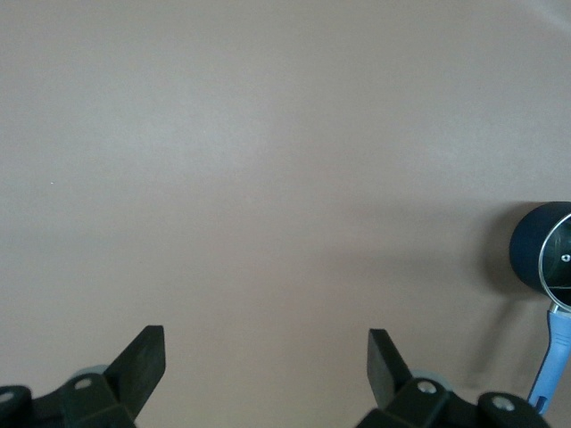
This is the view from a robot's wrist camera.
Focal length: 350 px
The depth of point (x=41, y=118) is 58cm.
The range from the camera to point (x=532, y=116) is 56cm.
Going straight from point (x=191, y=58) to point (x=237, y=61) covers 8cm.
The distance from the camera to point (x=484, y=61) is 55cm.
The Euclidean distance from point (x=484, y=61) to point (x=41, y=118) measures 74cm.
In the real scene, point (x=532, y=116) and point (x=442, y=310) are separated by 36cm, point to point.
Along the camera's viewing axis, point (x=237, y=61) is 56cm out.
